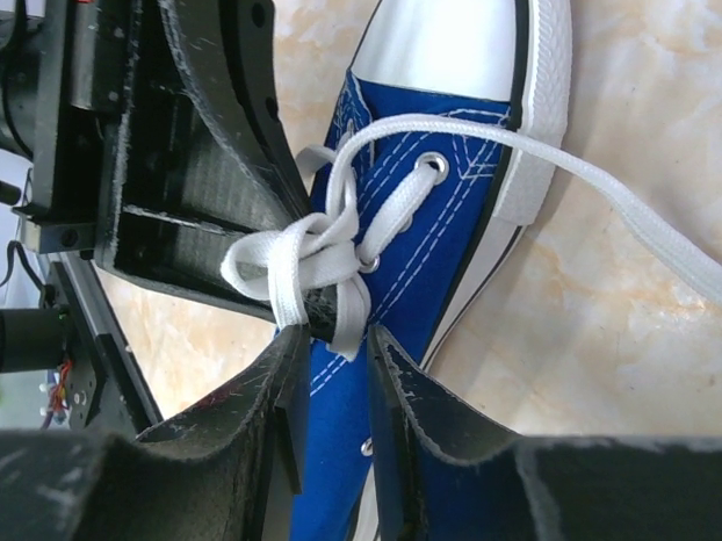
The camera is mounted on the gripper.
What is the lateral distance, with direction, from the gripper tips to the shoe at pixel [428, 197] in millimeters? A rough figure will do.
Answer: right 28
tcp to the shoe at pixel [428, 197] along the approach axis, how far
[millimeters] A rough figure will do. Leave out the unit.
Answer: 31
